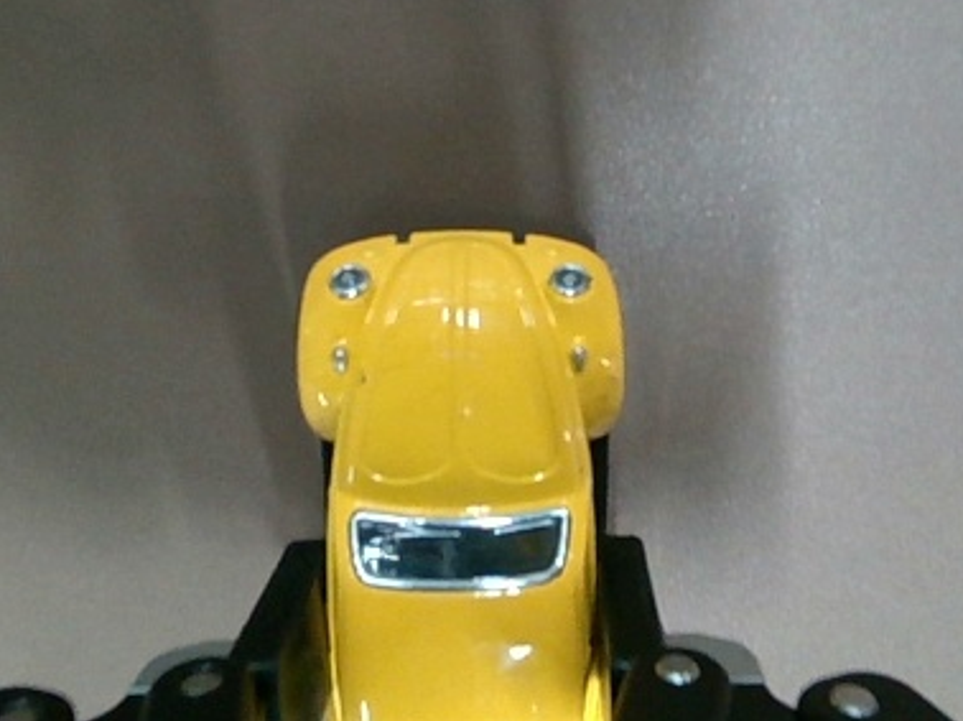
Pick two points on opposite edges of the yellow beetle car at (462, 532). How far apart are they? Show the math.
Actual size ≈ 3.4 cm
Edges: (327, 532), (594, 532)
Apparent size = 594 - 327 = 267 px
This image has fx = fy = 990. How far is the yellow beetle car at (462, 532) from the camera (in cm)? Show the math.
Distance from the camera = focal length × actual size / apparent size = 990 × 3.4 / 267 = 12.6 cm
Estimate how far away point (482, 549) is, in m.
0.122
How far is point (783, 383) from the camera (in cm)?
15.8
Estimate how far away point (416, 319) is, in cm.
13.0
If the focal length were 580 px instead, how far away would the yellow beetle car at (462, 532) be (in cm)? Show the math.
Distance from the camera = focal length × actual size / apparent size = 580 × 3.4 / 267 = 7.4 cm
